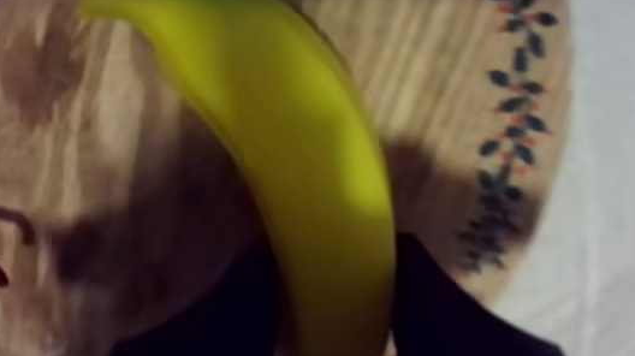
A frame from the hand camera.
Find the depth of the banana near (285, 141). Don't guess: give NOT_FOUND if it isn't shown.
~10.4 cm.
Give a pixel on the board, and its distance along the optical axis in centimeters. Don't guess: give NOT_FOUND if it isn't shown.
(81, 117), 12.2 cm
